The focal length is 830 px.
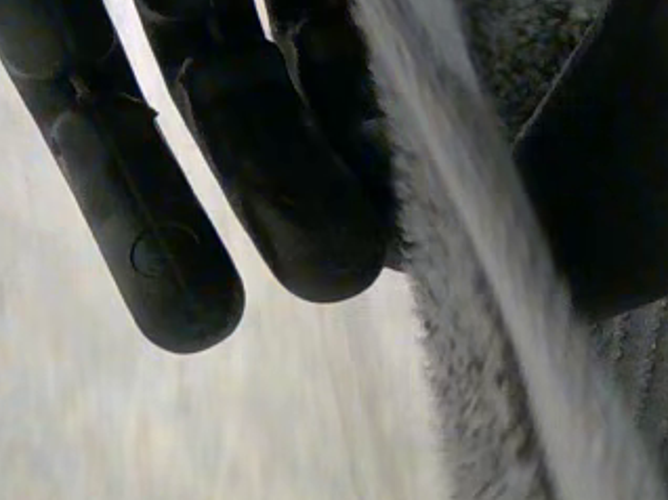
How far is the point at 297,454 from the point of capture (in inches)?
25.65

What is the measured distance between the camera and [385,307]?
73.4cm

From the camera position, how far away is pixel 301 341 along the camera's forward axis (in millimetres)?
692

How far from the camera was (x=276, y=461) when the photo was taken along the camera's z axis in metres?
0.64

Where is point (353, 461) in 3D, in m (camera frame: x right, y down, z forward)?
(0.017, 0.173, 0.665)

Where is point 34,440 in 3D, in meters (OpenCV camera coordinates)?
(-0.208, 0.134, 0.591)

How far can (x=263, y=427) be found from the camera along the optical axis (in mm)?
651

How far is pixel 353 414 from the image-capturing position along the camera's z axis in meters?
0.68

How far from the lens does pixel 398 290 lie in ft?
2.45

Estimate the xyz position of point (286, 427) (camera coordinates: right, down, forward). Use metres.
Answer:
(-0.037, 0.142, 0.657)

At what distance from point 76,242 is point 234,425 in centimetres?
18.4

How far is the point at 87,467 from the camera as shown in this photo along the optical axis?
59.5 cm

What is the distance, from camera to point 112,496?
0.59 meters
